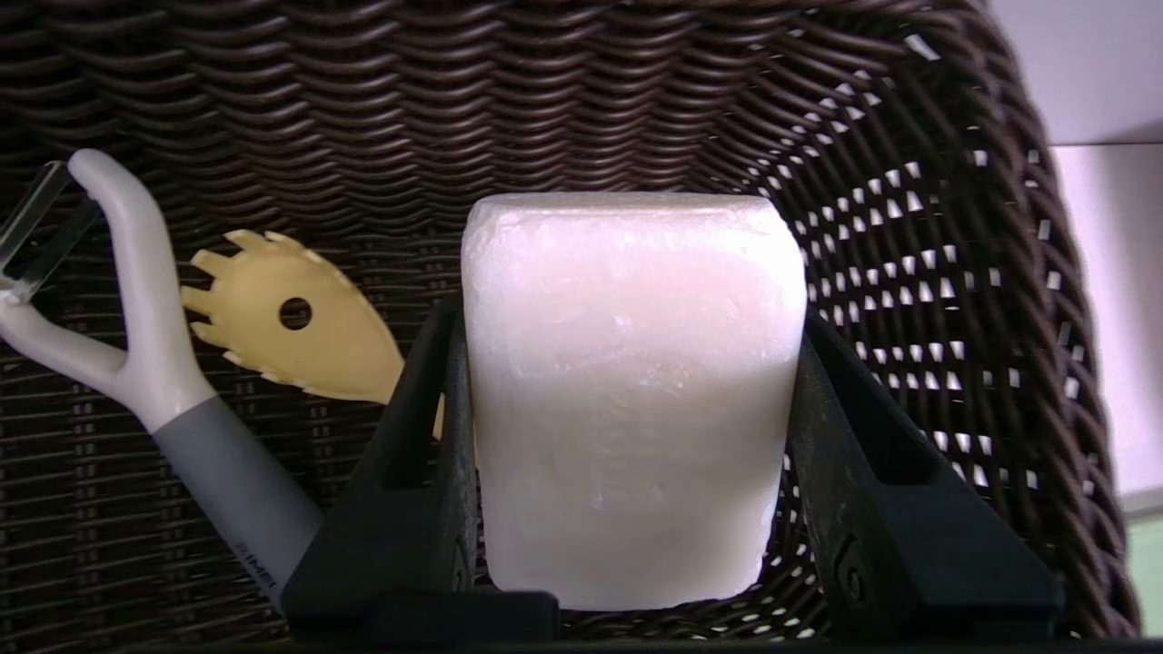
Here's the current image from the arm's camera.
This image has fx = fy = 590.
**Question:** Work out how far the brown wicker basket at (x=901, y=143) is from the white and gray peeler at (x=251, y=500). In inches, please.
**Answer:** roughly 7.3 in

